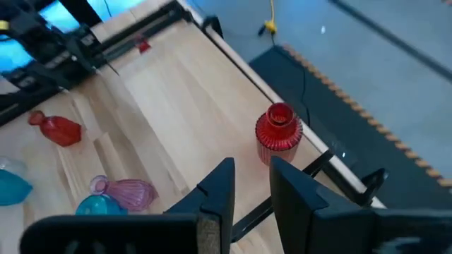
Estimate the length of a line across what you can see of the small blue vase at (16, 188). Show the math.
Real span ≈ 6.7 cm
Opposite edges: (16, 175), (16, 203)
Span in pixels = 203 − 175 = 28 px
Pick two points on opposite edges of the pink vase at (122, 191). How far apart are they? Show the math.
Real span ≈ 5.2 cm
Opposite edges: (121, 206), (124, 179)
Span in pixels = √((124 − 121)² + (206 − 179)²) = 27 px
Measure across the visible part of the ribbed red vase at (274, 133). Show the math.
Real span ≈ 5.5 cm
Opposite edges: (256, 135), (301, 131)
Span in pixels = √((301 − 256)² + (135 − 131)²) = 45 px
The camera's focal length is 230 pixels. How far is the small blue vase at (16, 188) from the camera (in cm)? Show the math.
Depth = focal length × real span ÷ span in pixels = 230 × 6.7 ÷ 28 = 55.0 cm
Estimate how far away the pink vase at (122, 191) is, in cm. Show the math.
Depth = focal length × real span ÷ span in pixels = 230 × 5.2 ÷ 27 = 44.3 cm
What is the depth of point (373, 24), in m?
1.707
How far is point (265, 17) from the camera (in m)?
1.914
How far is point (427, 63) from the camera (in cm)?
150.4
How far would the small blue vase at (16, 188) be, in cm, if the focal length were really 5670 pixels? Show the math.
Depth = focal length × real span ÷ span in pixels = 5670 × 6.7 ÷ 28 = 1356.8 cm
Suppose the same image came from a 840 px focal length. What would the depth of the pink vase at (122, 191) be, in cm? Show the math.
Depth = focal length × real span ÷ span in pixels = 840 × 5.2 ÷ 27 = 161.8 cm
